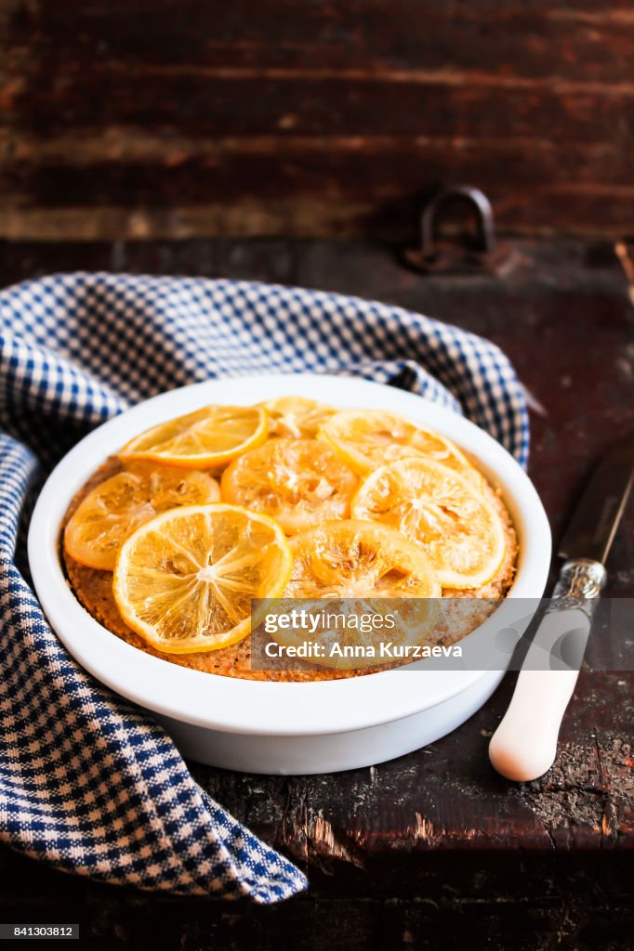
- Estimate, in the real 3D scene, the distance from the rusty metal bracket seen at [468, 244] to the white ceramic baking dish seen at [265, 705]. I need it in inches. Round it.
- 16 inches
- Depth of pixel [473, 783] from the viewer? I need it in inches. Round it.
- 19 inches
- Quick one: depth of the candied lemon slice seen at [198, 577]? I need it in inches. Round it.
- 20 inches
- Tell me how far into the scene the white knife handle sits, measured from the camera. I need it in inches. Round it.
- 20 inches
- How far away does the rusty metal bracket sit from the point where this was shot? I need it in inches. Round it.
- 31 inches
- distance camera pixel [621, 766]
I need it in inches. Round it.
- 19 inches
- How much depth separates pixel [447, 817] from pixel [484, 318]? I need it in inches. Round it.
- 10 inches
